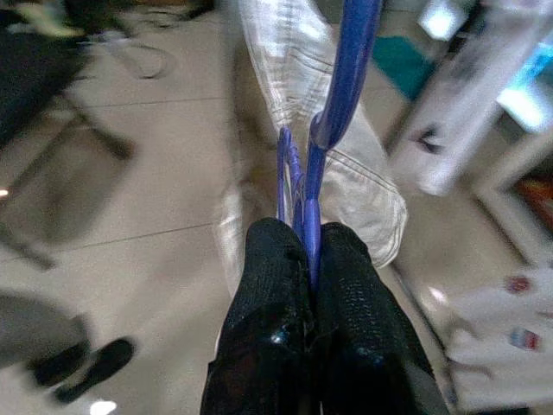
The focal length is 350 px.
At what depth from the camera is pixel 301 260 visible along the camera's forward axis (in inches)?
2.94

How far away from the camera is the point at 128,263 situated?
88.9 centimetres

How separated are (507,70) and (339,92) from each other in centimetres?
51.2

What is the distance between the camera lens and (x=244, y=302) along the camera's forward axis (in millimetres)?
64

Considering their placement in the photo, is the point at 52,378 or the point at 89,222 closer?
the point at 52,378

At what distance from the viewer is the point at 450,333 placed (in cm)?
90.7

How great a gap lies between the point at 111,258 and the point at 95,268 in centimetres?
4.2

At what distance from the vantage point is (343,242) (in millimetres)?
80

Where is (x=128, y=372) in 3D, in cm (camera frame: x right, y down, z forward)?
(-32.2, 36.7, 76.4)

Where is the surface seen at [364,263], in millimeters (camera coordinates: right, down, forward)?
(18, 12, 74)

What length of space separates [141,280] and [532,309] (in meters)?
0.83

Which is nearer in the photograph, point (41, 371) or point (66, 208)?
point (41, 371)

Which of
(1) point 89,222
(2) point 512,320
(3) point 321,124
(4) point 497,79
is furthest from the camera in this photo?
(1) point 89,222

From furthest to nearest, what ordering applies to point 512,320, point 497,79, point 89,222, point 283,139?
point 89,222 → point 512,320 → point 497,79 → point 283,139

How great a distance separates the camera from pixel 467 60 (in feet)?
1.92

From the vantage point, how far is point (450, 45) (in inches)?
24.74

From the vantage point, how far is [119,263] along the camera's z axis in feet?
2.91

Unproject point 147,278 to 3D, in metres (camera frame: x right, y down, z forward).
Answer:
(-0.320, 0.187, 0.873)

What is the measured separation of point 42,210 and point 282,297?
1.09m

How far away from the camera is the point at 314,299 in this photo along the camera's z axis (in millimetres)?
74

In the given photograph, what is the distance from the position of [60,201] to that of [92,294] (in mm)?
299

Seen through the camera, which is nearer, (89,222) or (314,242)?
(314,242)

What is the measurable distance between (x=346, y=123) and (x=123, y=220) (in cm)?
99.0
